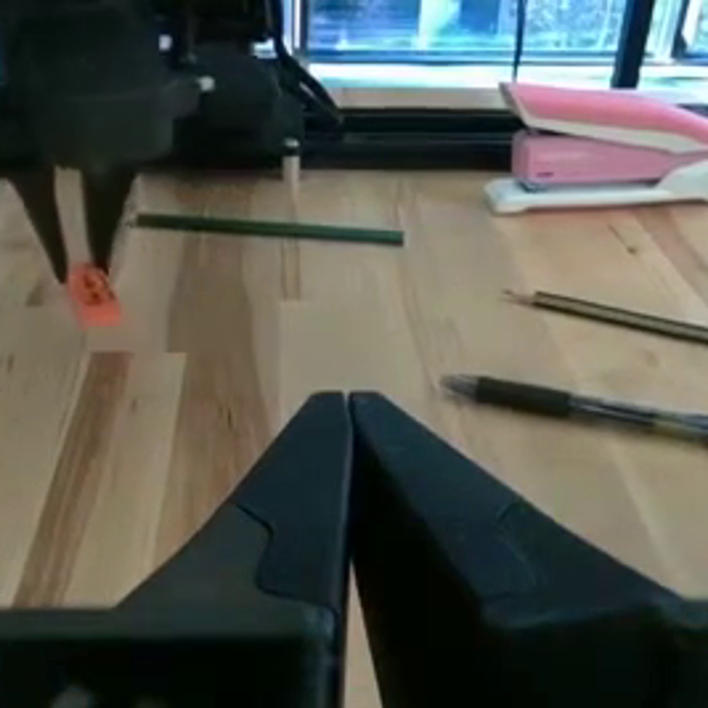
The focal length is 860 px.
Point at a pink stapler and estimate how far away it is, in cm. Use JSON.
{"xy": [613, 147], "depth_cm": 52.9}
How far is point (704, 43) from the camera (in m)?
3.352
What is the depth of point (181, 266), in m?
0.483
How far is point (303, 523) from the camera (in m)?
0.070
